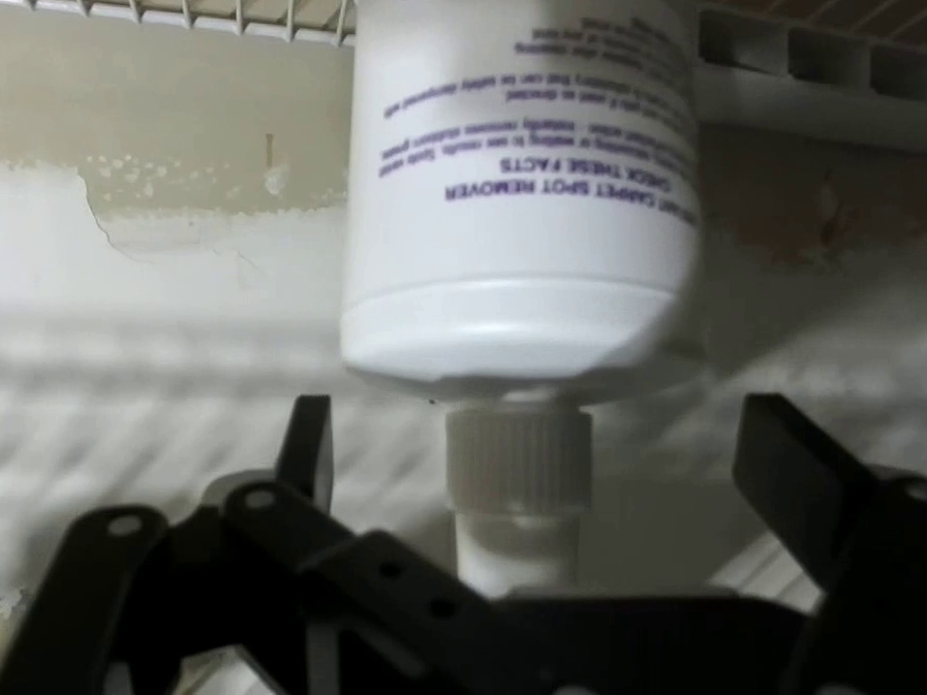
From the lens, the ribbed cap is about 15.6 cm away.
The ribbed cap is roughly 3.0 cm across.
